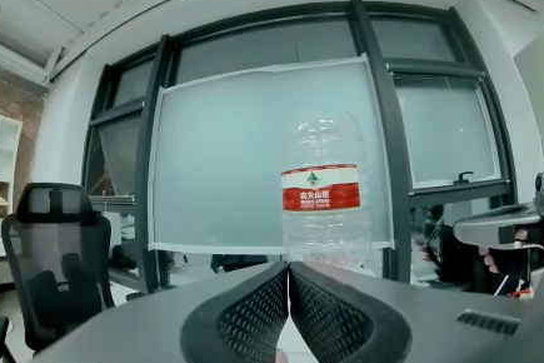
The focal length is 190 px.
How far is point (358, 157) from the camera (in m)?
0.436
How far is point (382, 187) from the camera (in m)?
1.007
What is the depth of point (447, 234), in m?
1.041
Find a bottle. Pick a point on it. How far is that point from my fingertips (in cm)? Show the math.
Where the fingertips would meet: pixel (297, 257), depth ≈ 11.0 cm
Bottle: pixel (325, 194), depth ≈ 40.4 cm
Ahead = object depth − fingertip depth = 40.4 − 11.0 = 29.4 cm
Right of the fingertips ≈ 8.1 cm
Down from the fingertips ≈ 0.0 cm
Distance = √(ahead² + right² + down²) = √(29.4² + 8.1² + 0.0²) = 30.5 cm
